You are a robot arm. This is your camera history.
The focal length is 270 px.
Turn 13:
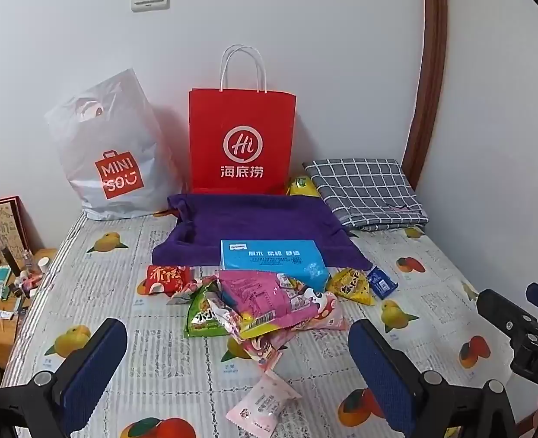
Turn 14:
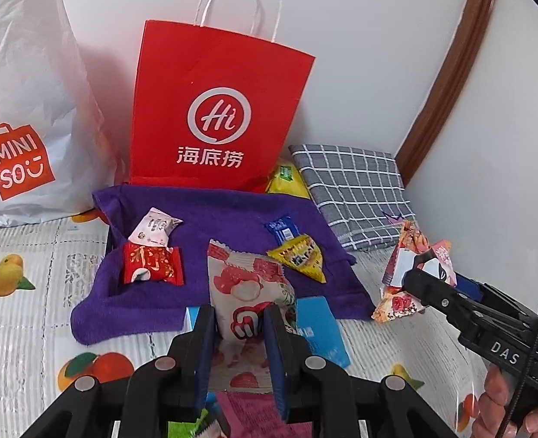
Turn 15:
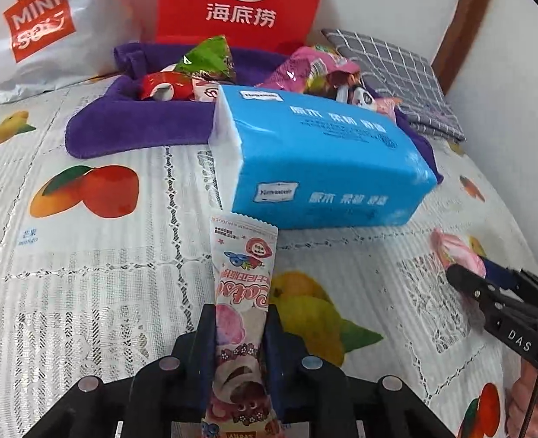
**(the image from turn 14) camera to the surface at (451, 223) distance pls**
Roughly 23.8 inches from the viewpoint.

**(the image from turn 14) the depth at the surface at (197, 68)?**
That's 10.8 inches.

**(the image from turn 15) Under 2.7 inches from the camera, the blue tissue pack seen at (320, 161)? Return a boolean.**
false

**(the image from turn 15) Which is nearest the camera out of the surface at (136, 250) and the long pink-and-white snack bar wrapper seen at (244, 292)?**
It looks like the long pink-and-white snack bar wrapper seen at (244, 292) is nearer.

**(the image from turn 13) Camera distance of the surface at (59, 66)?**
It's roughly 16.5 inches from the lens.

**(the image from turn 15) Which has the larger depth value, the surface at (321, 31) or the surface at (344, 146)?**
I'd go with the surface at (321, 31).

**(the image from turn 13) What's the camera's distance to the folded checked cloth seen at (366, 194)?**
Roughly 27.2 inches.

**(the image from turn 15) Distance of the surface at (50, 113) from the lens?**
The camera is 7.8 inches from the surface at (50, 113).

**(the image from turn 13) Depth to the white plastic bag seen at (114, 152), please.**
The white plastic bag seen at (114, 152) sits about 17.7 inches away.

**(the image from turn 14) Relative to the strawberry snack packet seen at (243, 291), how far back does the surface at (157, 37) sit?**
The surface at (157, 37) sits 4.4 inches further back.

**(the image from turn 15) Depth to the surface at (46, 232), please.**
The surface at (46, 232) sits about 4.7 inches away.

